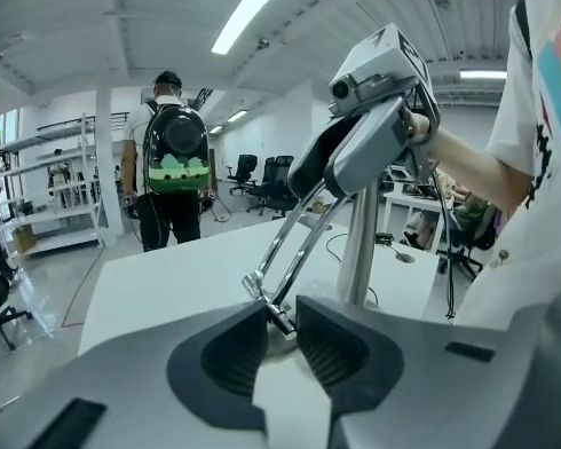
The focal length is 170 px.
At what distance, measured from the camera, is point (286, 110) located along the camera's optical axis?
11.518ft

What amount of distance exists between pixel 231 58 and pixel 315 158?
3417 mm

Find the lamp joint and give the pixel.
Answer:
[275, 321]

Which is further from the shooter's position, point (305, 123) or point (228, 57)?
point (305, 123)

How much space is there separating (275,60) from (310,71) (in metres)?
0.802

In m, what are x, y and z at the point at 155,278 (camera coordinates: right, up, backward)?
(-0.331, -0.148, -0.395)

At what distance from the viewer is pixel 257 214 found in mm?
3438

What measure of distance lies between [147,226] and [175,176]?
405 mm

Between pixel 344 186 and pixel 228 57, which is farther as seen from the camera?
pixel 228 57

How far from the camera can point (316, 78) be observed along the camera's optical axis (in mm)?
2872

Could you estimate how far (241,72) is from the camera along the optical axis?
2.478m

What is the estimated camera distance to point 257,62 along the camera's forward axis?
2083 mm

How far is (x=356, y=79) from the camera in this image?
13.6 cm

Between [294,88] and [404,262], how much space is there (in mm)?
4105

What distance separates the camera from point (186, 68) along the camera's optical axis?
84.22 inches

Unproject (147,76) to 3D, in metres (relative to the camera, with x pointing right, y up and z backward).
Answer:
(-2.289, 2.476, -1.900)

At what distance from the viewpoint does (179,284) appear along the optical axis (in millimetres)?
391

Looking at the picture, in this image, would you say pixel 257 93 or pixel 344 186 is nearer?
pixel 344 186
